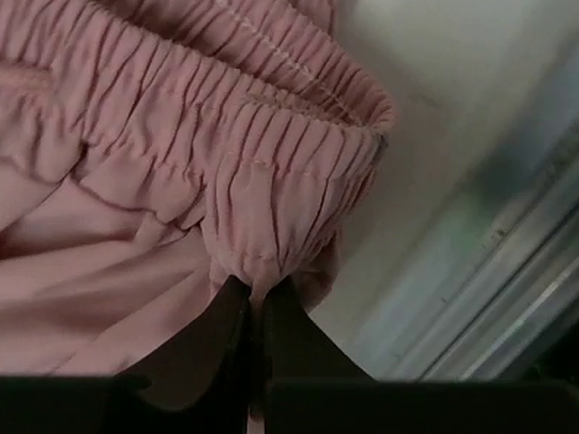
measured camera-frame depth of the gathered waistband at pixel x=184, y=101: 14.2 centimeters
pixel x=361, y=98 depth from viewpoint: 14.8 centimeters
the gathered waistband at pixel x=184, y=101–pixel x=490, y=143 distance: 8.9 centimeters
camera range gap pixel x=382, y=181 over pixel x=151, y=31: 3.0 centimeters
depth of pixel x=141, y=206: 15.6 centimeters
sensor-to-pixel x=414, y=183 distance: 17.7 centimeters
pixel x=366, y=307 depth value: 20.3 centimeters
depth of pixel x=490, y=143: 16.7 centimeters
